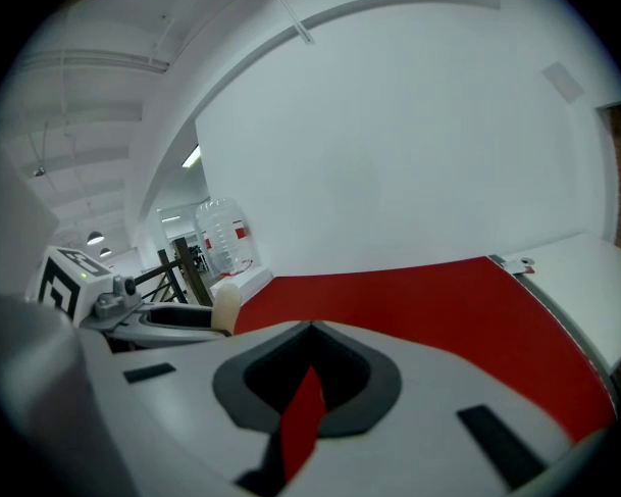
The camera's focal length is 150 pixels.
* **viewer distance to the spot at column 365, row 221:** 65.7 cm
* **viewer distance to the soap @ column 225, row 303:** 13.2 cm
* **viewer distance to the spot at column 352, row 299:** 56.9 cm
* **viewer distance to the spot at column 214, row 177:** 89.4 cm
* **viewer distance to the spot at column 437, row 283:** 47.9 cm
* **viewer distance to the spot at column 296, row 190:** 72.4 cm
